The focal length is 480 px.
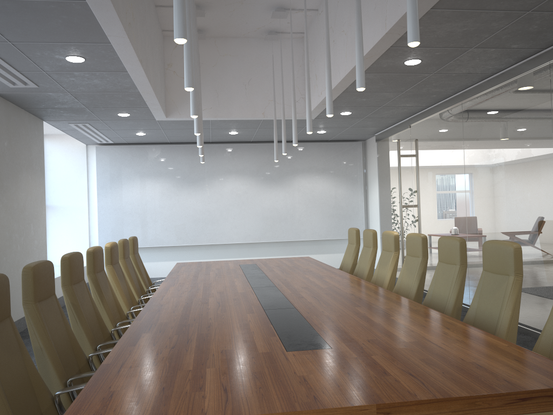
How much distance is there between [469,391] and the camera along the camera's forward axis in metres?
2.04

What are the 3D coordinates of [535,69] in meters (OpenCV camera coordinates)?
(3.18, -1.69, 5.89)

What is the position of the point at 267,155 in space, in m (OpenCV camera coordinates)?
(-0.22, -1.30, 12.03)

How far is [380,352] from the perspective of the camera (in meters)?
2.64

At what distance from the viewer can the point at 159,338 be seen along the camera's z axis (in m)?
3.11

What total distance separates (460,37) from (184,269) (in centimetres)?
472

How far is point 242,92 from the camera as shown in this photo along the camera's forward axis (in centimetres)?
896

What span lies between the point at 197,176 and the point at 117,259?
612 cm

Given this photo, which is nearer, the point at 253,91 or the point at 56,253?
the point at 253,91

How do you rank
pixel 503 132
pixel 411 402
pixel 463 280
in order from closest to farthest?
pixel 411 402
pixel 463 280
pixel 503 132

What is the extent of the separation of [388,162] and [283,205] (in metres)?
2.81

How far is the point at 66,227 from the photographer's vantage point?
1152 cm

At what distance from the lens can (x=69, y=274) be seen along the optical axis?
12.9ft

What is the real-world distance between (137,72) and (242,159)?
606 centimetres

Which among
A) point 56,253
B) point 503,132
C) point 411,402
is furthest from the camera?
point 56,253

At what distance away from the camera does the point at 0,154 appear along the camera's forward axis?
270 inches

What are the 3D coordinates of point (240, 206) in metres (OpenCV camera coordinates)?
(-0.91, -0.03, 11.91)

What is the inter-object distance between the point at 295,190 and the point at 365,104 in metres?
4.22

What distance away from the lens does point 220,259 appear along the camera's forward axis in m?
12.0

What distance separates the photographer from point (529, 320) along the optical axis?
20.2 feet

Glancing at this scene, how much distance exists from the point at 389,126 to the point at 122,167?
632 centimetres

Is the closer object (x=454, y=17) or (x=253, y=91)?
(x=454, y=17)
